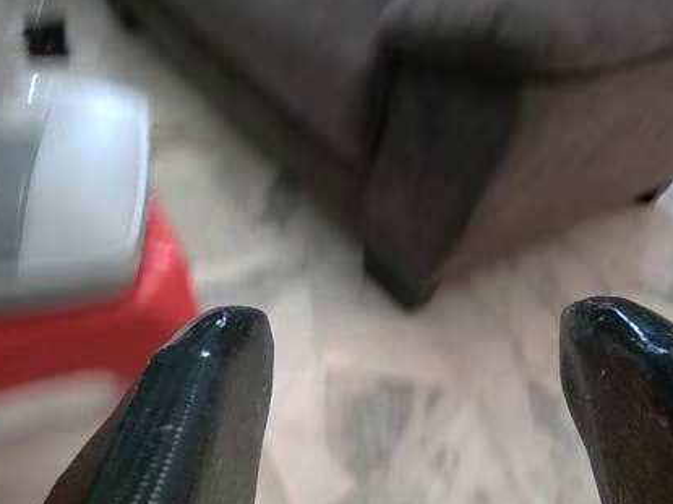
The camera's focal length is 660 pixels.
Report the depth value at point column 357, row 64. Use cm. 96.5 cm.
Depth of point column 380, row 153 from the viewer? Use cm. 100.9 cm.
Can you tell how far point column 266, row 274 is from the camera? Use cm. 114.8 cm.
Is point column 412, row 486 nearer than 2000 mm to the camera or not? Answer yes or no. Yes.
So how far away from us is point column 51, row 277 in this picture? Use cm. 45.9 cm.
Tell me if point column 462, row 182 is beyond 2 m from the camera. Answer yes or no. No.
